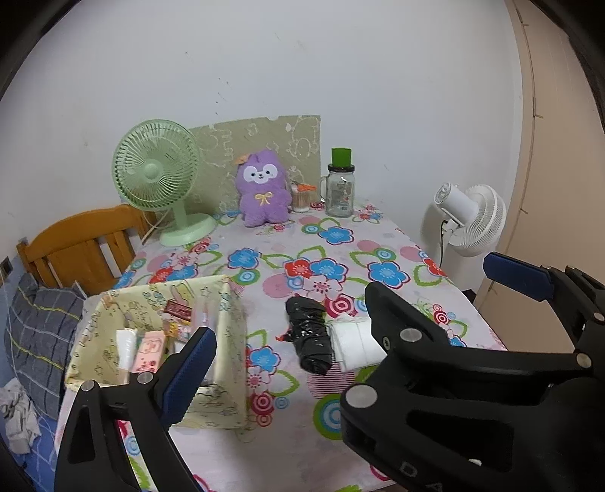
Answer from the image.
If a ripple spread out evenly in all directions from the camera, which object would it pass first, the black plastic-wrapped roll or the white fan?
the black plastic-wrapped roll

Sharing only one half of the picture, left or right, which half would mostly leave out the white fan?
left

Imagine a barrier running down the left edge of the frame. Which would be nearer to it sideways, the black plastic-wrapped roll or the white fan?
the black plastic-wrapped roll

